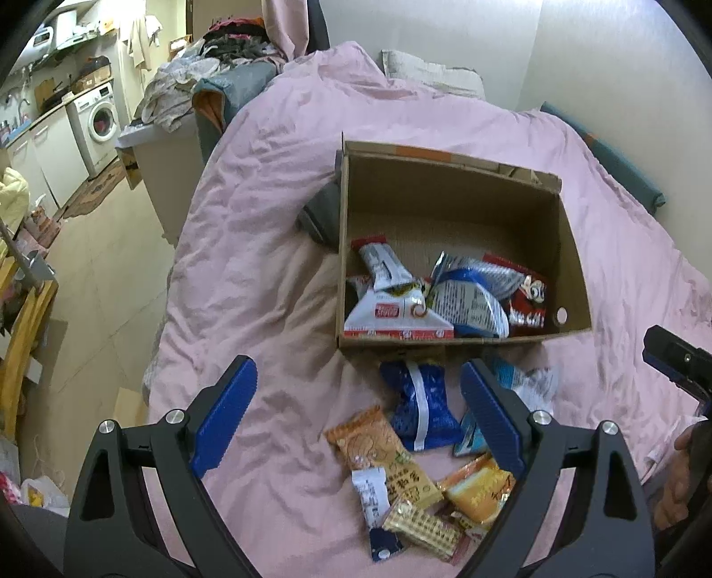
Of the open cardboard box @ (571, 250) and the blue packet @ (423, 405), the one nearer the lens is the blue packet.
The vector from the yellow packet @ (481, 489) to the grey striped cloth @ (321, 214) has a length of 0.371 m.
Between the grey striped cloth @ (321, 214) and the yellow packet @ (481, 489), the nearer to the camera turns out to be the yellow packet.
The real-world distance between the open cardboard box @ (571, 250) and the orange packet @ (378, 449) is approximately 0.307 m.
